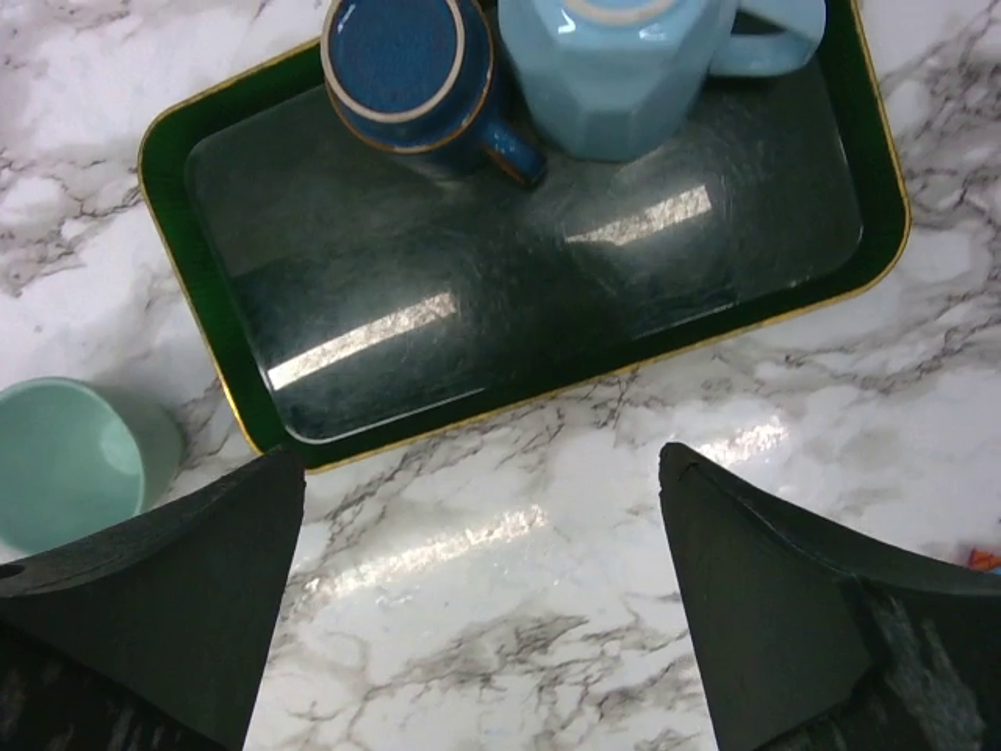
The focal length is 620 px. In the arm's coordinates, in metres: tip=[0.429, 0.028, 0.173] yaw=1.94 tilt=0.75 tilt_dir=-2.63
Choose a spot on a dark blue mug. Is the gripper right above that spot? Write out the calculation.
Dark blue mug: at (418, 86)
Spot straight below the gripper: (532, 378)
Offset right in the image ≈ -0.031 m
Offset up in the image ≈ 0.108 m
Image right, in the arm's axes = (cos(yaw), sin(yaw)) = (cos(1.94), sin(1.94)) = (-0.361, 0.933)
Image up, in the arm's axes = (-sin(yaw), cos(yaw)) = (-0.933, -0.361)
Move = offset right × image right + offset up × image up = -0.031 × (-0.361, 0.933) + 0.108 × (-0.933, -0.361) = (-0.090, -0.068) m
Target = tip + move = (0.429, 0.028) + (-0.090, -0.068) = (0.339, -0.040) m
Distance to move = √((-0.090)² + (-0.068)²) = 0.113 m
Lined up (within 0.02 m)? 0.113 ≥ 0.02, so no
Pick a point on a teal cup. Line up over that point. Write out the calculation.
Teal cup: at (88, 452)
Spot straight below the gripper: (532, 378)
Offset right in the image ≈ -0.239 m
Offset up in the image ≈ -0.042 m
Image right, in the arm's axes = (cos(yaw), sin(yaw)) = (cos(1.94), sin(1.94)) = (-0.361, 0.933)
Image up, in the arm's axes = (-sin(yaw), cos(yaw)) = (-0.933, -0.361)
Move = offset right × image right + offset up × image up = -0.239 × (-0.361, 0.933) + (-0.042) × (-0.933, -0.361) = (0.125, -0.208) m
Target = tip + move = (0.429, 0.028) + (0.125, -0.208) = (0.554, -0.180) m
Distance to move = √(0.125² + (-0.208)²) = 0.243 m
Lined up already (within 0.02 m)? 0.243 ≥ 0.02, so no
